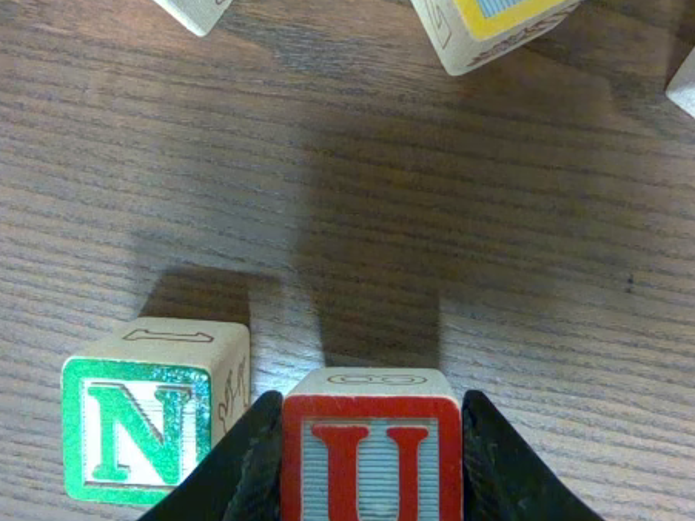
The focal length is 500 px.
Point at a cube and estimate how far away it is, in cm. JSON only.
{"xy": [370, 467], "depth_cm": 7.7}
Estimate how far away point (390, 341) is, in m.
0.125
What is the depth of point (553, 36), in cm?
11.6
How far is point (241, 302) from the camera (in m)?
0.125
